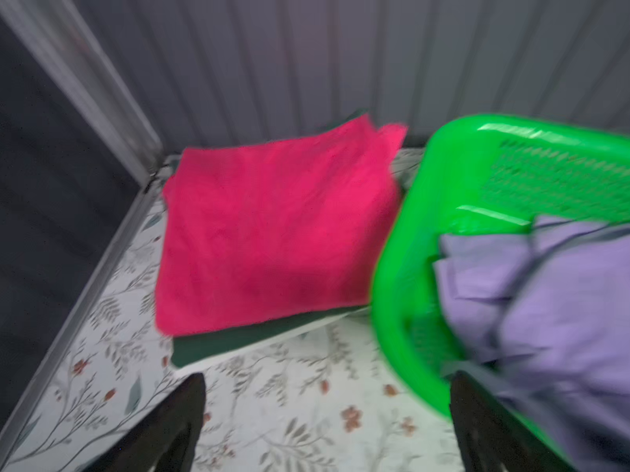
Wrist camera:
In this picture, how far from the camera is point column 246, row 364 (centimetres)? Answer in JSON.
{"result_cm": 25.0}
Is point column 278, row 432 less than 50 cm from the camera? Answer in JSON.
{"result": true}
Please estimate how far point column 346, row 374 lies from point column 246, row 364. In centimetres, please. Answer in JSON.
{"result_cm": 9.3}
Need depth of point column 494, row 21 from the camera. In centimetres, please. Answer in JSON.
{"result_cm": 28.9}
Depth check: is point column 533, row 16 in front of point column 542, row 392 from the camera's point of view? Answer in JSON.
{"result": false}
